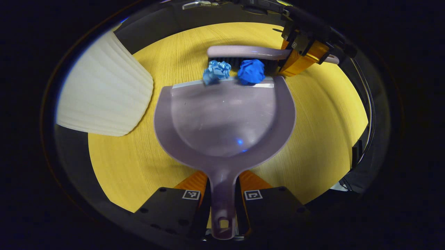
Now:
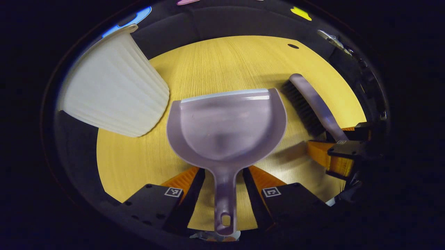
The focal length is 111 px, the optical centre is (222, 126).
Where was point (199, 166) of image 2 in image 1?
on the gripper
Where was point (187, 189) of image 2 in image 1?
on the gripper
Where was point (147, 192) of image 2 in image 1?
on the gripper
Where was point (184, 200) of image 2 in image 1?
on the gripper
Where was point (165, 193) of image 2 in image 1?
on the gripper
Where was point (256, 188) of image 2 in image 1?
on the gripper
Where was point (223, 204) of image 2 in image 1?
on the gripper
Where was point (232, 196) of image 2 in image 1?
on the gripper
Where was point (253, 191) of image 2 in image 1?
on the gripper
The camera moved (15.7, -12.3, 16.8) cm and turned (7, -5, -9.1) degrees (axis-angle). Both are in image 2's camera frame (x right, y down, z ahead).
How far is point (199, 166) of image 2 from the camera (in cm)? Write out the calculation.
In image 1: it moves with the camera, so can't triangulate
Estimated depth ≈ 11.6 cm
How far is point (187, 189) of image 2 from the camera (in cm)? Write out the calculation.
In image 1: it moves with the camera, so can't triangulate
Estimated depth ≈ 8.0 cm
